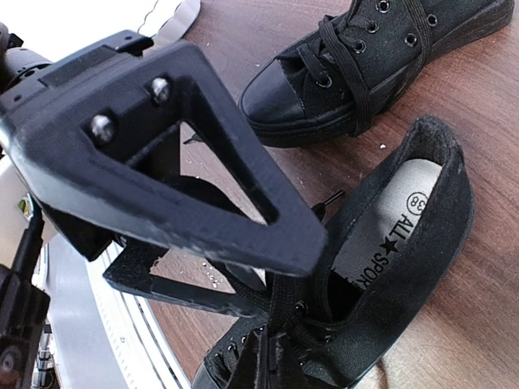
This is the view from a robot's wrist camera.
Scanning upward from the bottom edge of the image, which of the shoe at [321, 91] or the printed insole do you hit last?
The shoe.
Trimming the picture strip by strip from its top, does the shoe survive longer than the printed insole?
No.
